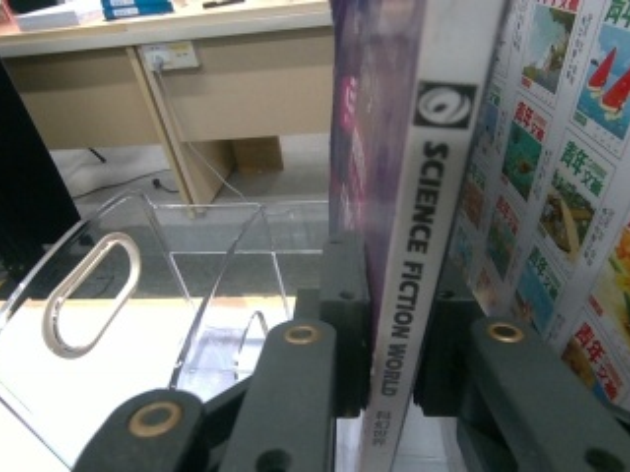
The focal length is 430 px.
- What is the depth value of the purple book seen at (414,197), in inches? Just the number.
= 2
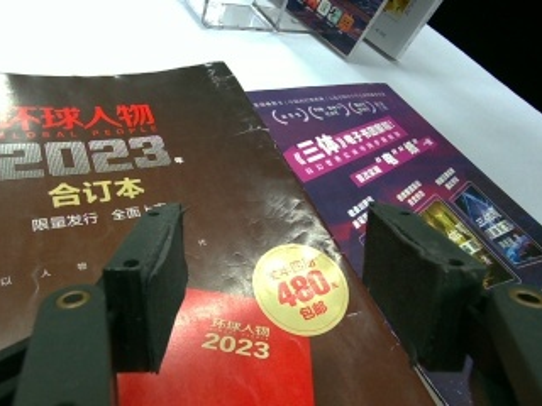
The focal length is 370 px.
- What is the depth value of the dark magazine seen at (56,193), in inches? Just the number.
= 6
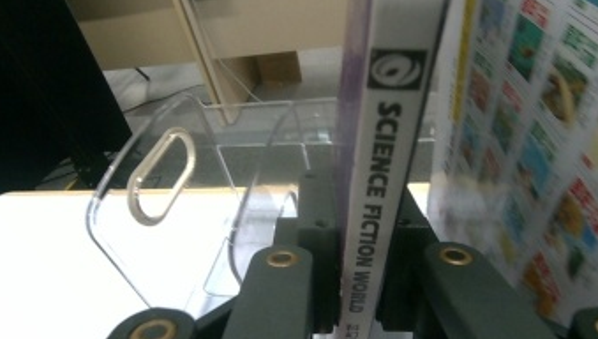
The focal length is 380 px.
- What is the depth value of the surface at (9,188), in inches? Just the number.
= 55
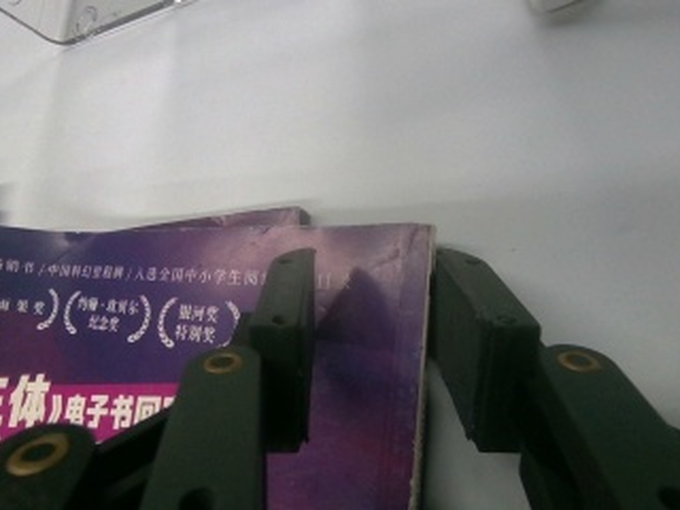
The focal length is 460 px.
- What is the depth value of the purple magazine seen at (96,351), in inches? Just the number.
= 5
